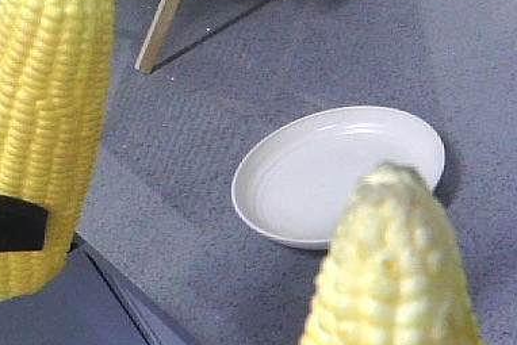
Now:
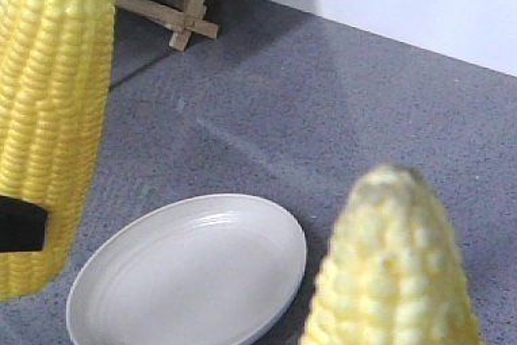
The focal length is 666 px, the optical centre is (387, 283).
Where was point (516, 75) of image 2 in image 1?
out of view
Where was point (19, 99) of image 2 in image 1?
moved
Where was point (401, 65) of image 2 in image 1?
[497, 5]
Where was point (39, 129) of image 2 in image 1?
moved
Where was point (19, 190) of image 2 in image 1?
moved
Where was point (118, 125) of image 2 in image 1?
[233, 60]
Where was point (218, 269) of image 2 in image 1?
[358, 170]
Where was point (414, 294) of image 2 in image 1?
moved
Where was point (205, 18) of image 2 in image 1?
out of view
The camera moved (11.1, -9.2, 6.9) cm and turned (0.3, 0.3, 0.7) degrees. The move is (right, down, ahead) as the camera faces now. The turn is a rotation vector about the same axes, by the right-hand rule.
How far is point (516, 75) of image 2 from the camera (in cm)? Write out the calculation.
Match in image 1: out of view, so can't triangulate
Estimated depth ≈ 70.6 cm
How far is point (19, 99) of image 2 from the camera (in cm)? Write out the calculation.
Match in image 1: it moved, so can't triangulate
Estimated depth ≈ 24.3 cm
